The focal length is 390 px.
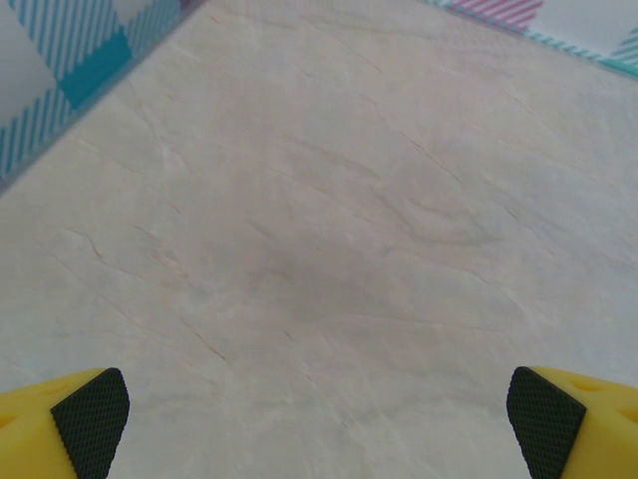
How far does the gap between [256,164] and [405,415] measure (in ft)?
0.652

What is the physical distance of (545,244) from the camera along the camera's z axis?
28.1 centimetres

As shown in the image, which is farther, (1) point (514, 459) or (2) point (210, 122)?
(2) point (210, 122)

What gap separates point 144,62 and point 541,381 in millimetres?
368

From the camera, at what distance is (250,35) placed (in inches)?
14.19

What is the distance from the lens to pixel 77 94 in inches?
13.87

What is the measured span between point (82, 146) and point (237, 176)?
0.120 meters

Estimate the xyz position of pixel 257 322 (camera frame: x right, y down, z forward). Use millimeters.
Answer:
(-35, 51, 244)

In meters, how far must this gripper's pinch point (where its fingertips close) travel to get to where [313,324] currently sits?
0.153

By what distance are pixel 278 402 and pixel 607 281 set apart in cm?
24.0

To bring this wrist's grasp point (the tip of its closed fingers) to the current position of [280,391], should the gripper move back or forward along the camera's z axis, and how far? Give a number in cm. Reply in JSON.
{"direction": "forward", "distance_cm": 13.3}

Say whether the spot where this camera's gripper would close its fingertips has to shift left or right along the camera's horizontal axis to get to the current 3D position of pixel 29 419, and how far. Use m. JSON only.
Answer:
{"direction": "left", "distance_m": 0.049}

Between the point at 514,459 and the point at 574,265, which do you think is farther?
the point at 574,265

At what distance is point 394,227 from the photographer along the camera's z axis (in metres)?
0.279

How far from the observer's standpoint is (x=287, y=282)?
256 mm

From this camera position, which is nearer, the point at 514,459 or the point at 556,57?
the point at 514,459

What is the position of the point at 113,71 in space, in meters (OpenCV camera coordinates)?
(-0.196, -0.165, 0.379)

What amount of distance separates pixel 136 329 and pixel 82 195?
110 millimetres

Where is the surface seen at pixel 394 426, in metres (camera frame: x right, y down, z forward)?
(0.046, 0.106, 0.222)

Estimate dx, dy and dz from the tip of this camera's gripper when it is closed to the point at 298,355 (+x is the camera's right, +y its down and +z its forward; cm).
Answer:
(-1.0, 3.4, 14.3)

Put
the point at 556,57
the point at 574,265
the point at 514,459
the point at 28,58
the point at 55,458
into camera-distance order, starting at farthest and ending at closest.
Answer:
the point at 556,57, the point at 28,58, the point at 574,265, the point at 514,459, the point at 55,458

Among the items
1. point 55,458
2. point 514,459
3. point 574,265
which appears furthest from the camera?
point 574,265

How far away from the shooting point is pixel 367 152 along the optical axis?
0.308 meters

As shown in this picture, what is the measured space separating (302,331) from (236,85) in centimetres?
21.6

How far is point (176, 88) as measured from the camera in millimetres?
323

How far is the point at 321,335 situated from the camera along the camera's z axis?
243mm

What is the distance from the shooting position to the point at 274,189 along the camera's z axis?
11.31 inches
